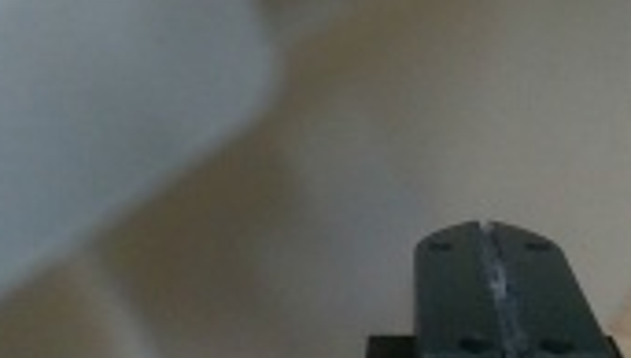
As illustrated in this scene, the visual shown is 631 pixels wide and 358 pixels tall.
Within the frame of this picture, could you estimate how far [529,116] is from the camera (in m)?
0.104

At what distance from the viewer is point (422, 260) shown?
9.2 cm

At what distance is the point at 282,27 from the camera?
0.082 meters

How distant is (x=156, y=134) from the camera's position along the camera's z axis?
7.3 cm

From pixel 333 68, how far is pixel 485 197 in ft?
0.093

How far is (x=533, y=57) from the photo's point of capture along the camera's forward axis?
100mm

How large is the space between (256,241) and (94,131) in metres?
0.027

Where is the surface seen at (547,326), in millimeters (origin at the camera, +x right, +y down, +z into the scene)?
(23, 15, 77)

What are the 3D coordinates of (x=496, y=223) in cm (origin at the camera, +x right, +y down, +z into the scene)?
(2.4, 0.6, 10.2)

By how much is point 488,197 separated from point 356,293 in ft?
0.088

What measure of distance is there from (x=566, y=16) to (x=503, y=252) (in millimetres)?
33

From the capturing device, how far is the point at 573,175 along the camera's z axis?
0.133m

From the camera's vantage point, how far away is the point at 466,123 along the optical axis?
9.3 cm

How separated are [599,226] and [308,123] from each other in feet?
0.303

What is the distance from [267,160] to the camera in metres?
0.087

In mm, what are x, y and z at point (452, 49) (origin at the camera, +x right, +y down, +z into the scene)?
(18, -16, 103)

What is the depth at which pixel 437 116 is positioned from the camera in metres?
0.100
